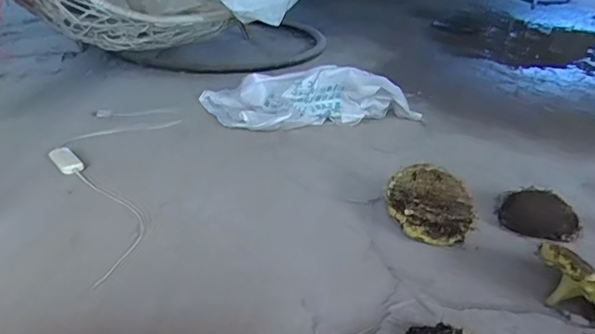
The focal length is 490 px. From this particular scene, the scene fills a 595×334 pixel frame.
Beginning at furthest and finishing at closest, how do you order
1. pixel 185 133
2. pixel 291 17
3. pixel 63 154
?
pixel 291 17 → pixel 185 133 → pixel 63 154

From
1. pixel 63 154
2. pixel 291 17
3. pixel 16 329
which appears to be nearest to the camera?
pixel 16 329

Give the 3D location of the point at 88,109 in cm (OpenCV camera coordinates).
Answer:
(-69.1, -19.2, 164.0)

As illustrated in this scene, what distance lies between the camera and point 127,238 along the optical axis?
985mm

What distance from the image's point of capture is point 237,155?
135.8 centimetres

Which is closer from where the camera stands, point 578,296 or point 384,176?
point 578,296

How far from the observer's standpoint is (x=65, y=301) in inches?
32.50

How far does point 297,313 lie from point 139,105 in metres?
1.08

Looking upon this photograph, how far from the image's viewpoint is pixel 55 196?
1129 millimetres

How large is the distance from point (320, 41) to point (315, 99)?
1240 mm

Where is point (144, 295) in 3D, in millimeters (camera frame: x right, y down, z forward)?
(-260, 218, 841)

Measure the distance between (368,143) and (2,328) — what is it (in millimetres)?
1019

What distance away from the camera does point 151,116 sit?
5.242 ft

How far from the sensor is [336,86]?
5.101ft

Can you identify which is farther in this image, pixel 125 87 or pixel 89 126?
pixel 125 87

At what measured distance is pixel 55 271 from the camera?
0.88 metres

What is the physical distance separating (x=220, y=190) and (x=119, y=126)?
48.3 cm

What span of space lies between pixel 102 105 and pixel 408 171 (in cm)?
108.9

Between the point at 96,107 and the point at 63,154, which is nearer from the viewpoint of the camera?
the point at 63,154

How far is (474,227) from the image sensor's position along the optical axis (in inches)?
41.80

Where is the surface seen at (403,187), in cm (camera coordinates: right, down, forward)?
(23.2, 4.6, 108.4)

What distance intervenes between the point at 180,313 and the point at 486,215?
2.465 ft

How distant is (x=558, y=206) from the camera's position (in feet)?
3.64
